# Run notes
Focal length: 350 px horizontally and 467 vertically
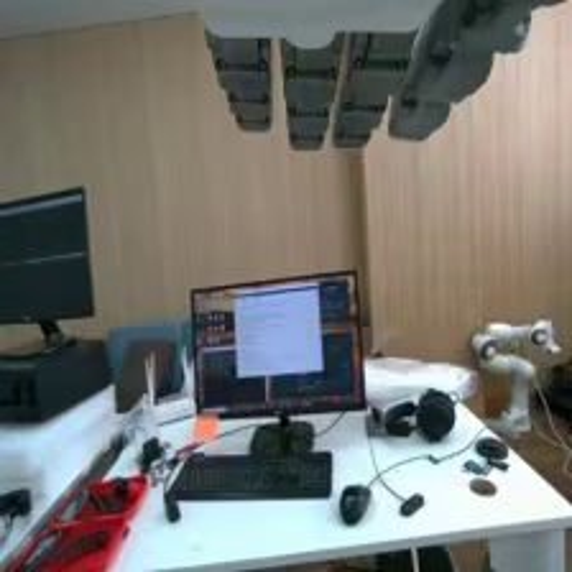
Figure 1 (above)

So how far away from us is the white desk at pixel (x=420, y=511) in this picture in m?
0.79 metres from the camera.
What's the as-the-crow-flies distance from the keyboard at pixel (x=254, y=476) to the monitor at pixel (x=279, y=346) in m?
Looks like 0.30 metres.
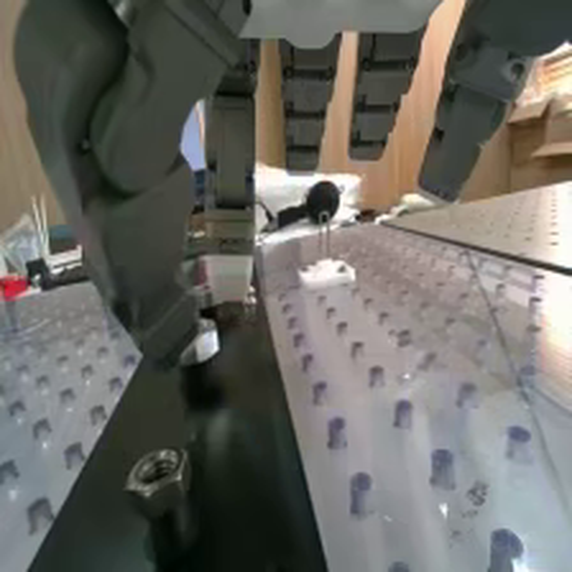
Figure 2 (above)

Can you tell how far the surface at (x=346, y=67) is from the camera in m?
Close to 2.55 metres.
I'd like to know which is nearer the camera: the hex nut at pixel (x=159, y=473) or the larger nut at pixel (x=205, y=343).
The hex nut is nearer the lens.
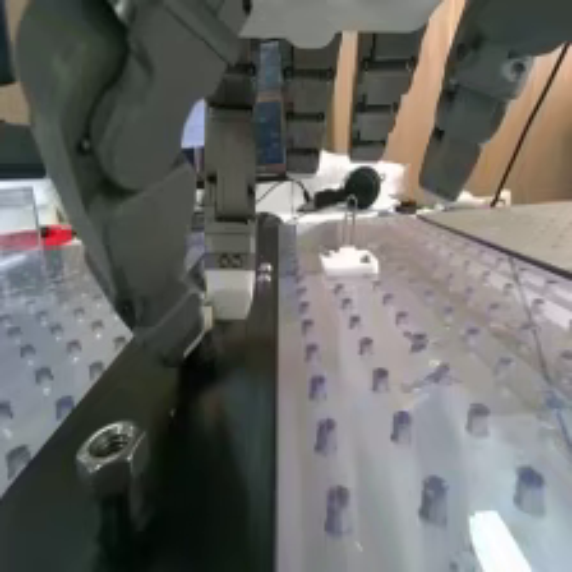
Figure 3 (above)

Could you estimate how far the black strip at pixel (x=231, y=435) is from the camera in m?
Roughly 0.10 metres from the viewpoint.
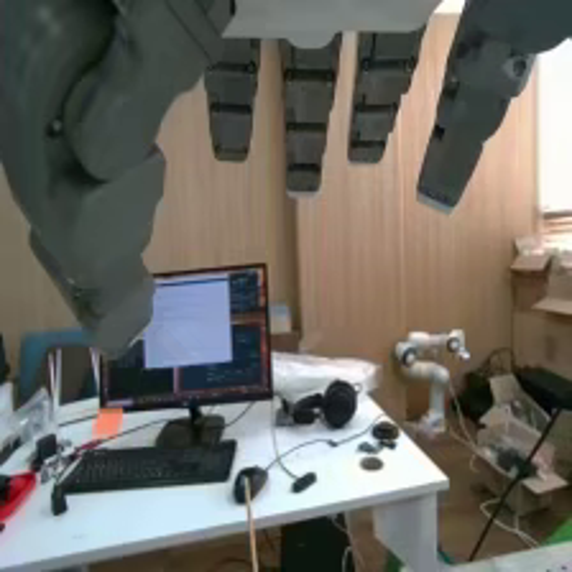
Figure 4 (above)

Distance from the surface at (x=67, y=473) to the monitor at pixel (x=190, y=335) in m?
Estimated: 0.43 metres.
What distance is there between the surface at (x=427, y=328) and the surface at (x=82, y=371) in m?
Roughly 2.55 metres.
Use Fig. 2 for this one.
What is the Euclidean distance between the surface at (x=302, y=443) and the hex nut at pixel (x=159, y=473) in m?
About 0.05 metres, straight-line.
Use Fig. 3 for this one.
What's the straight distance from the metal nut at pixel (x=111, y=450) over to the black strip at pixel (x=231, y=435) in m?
Approximately 0.03 metres.
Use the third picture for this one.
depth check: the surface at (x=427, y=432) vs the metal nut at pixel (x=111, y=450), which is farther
That's the surface at (x=427, y=432).
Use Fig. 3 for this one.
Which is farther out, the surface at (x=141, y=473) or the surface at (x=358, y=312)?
The farther one is the surface at (x=358, y=312).
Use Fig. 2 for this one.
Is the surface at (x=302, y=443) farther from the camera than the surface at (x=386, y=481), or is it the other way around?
It would be the surface at (x=302, y=443).
